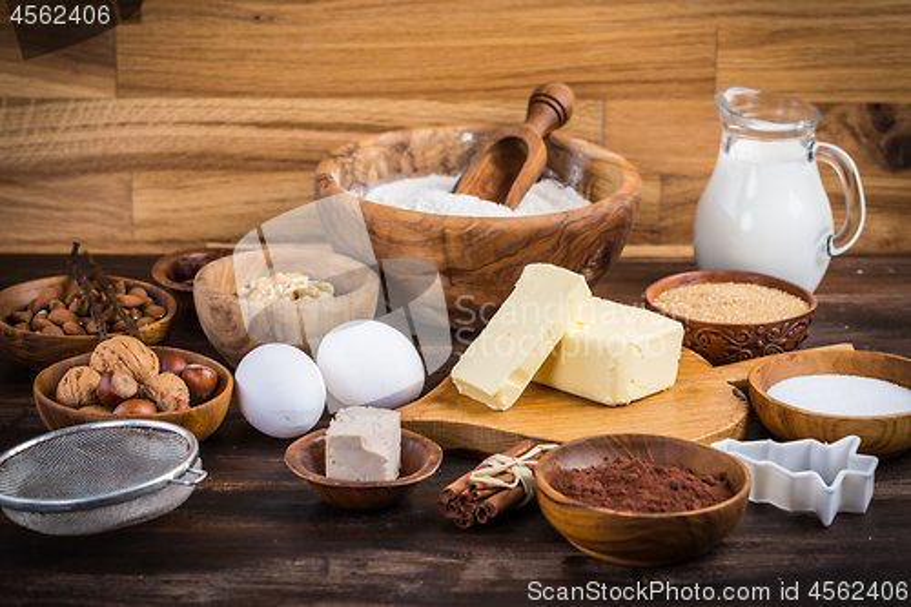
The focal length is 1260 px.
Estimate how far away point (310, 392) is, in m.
0.697
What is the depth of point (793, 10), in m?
0.959
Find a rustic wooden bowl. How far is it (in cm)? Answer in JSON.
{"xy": [472, 239], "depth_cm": 76.8}
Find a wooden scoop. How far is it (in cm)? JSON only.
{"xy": [518, 150], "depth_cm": 89.6}
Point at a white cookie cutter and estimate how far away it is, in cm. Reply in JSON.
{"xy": [808, 474], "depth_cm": 62.4}
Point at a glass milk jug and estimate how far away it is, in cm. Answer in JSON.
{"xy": [773, 192], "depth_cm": 85.3}
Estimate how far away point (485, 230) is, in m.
0.764
